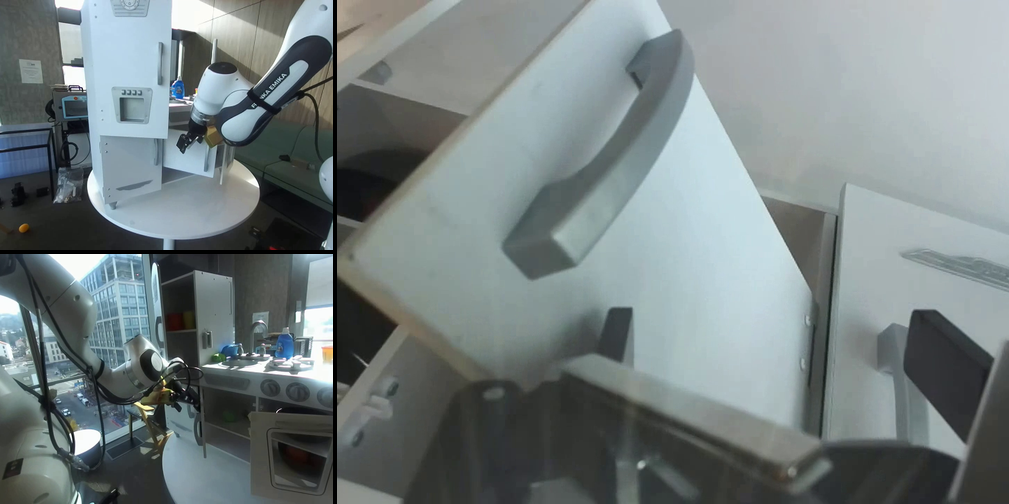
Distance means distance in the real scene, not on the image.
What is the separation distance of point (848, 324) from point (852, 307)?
0.045 feet

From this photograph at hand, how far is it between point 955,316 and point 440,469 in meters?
0.33

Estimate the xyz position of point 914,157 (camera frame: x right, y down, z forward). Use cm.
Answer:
(20.1, -7.9, 42.6)

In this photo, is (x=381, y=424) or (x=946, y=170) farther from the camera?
(x=946, y=170)

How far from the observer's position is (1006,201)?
1.415ft

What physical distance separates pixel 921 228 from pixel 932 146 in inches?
3.31

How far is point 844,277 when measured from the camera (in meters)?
0.33

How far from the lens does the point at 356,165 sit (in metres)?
0.44

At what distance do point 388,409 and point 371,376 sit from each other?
0.02 metres

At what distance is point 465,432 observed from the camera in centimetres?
9.2

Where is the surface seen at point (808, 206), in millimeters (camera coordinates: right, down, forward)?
(108, -37, 409)

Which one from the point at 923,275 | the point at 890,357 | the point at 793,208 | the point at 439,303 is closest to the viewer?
the point at 439,303

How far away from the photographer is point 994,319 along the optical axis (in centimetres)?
33.2

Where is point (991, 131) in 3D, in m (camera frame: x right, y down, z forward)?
(0.246, -0.093, 0.397)

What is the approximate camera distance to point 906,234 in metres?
0.37

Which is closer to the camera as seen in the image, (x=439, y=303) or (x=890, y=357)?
(x=439, y=303)

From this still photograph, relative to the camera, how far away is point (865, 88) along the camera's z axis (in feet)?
1.32

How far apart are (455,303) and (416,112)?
42.8 cm

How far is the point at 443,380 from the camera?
0.36 metres

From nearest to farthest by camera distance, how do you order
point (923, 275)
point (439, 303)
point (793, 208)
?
1. point (439, 303)
2. point (923, 275)
3. point (793, 208)

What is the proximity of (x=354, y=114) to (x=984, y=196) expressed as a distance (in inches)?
22.42

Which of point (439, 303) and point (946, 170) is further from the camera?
point (946, 170)

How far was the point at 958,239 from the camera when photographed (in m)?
0.38
